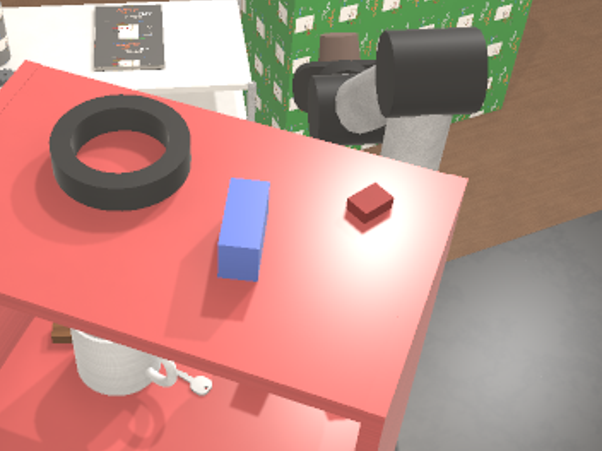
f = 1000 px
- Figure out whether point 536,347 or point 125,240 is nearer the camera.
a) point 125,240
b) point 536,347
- a
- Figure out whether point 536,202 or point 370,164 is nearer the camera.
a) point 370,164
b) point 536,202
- a
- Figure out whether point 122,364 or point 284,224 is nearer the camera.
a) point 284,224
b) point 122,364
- a
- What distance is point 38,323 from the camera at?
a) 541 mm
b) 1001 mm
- b
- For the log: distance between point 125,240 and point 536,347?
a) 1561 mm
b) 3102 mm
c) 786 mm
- c
